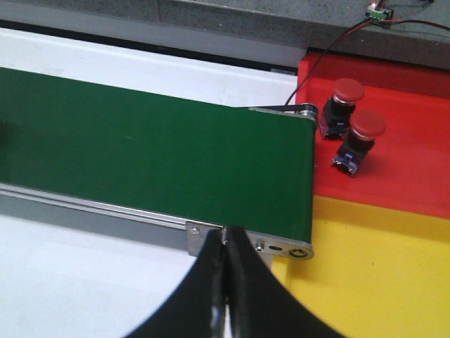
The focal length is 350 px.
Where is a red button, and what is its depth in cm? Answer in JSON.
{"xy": [349, 91], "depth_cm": 40.9}
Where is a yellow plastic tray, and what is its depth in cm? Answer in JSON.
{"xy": [375, 281], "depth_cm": 34.7}
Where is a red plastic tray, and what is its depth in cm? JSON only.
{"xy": [402, 175], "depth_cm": 42.9}
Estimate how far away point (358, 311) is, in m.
0.329
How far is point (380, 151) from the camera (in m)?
0.453
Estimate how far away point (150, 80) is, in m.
0.520
